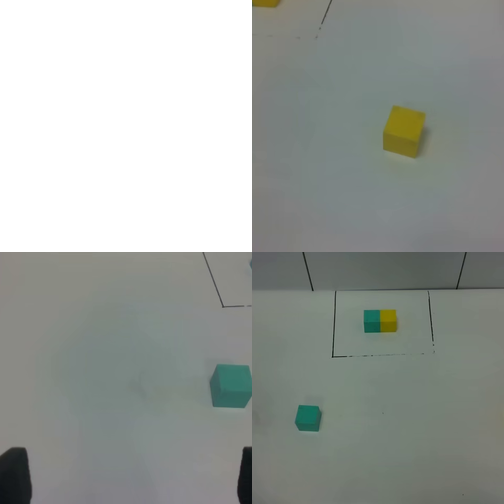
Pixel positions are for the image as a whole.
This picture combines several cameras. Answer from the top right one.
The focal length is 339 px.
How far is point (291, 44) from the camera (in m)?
0.52
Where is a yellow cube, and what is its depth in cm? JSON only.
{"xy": [404, 131], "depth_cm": 37.4}
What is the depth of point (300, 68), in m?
0.49
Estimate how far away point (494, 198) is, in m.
0.36
